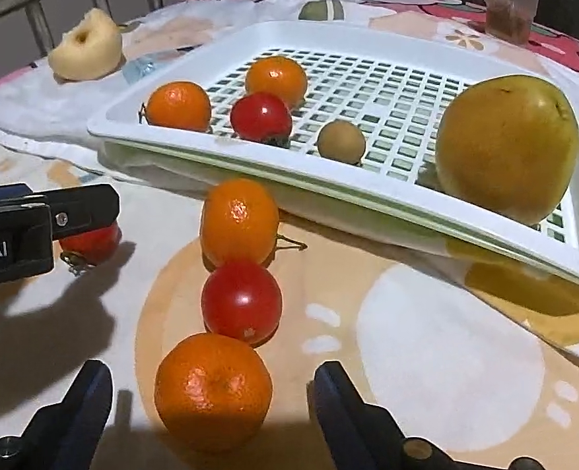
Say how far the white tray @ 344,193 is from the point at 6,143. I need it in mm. It comes to 291 mm.
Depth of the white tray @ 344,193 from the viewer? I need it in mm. Roughly 167 mm from the viewpoint.
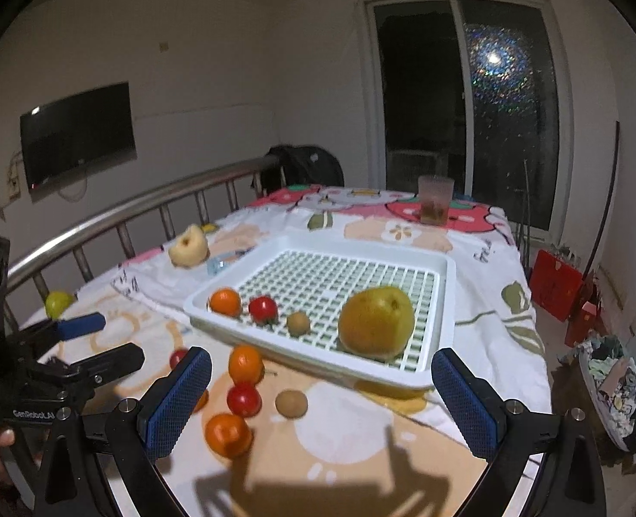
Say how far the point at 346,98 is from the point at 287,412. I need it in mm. It comes to 2261 mm.
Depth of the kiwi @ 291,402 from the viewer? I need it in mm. Roughly 194 mm from the viewpoint.
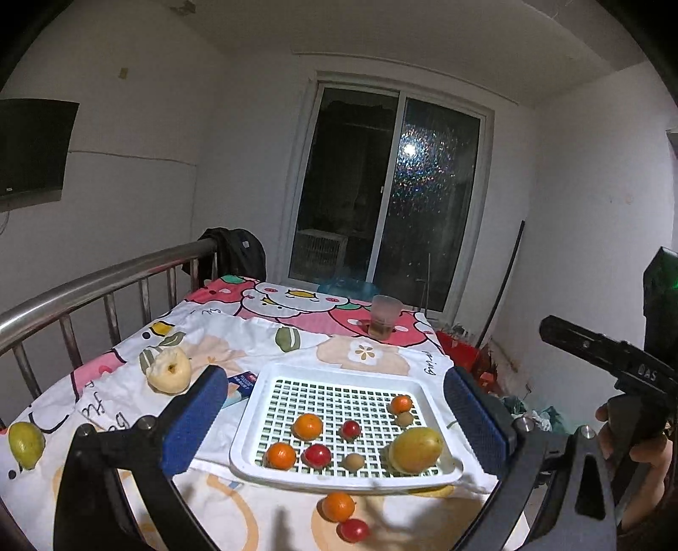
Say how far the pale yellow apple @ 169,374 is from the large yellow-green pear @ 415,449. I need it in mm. It comes to 381 mm.
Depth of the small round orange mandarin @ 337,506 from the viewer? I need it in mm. Roughly 221 mm from the viewpoint.
